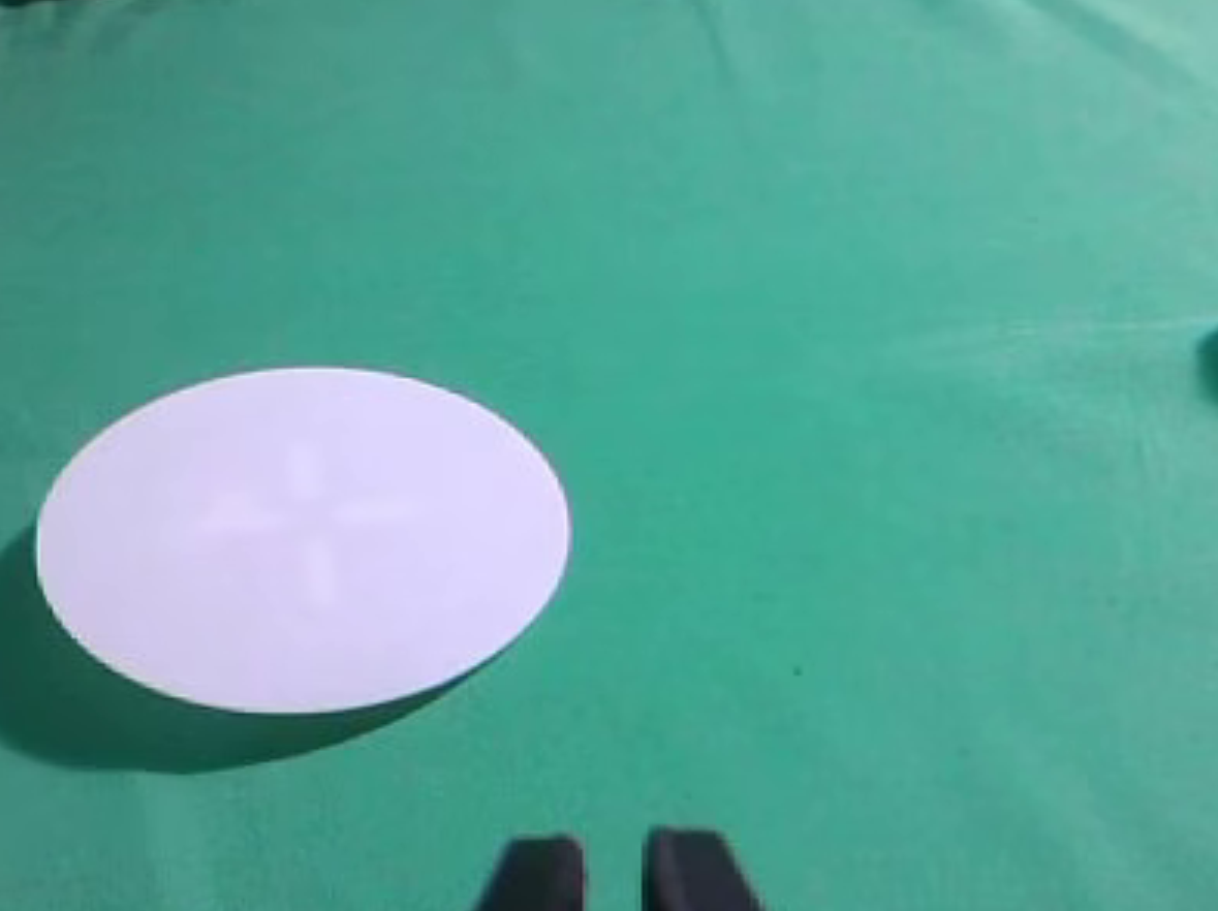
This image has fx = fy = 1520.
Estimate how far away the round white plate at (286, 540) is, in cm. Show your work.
Actual size ≈ 11.6 cm
Edge pixels: (38, 540), (568, 540)
Size in pixels = 568 - 38 = 530 px
Depth = focal length * actual size / size in pixels = 1520 * 11.6 / 530 = 33.3 cm
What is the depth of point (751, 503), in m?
0.353
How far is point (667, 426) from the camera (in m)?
0.379
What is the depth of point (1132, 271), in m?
0.416
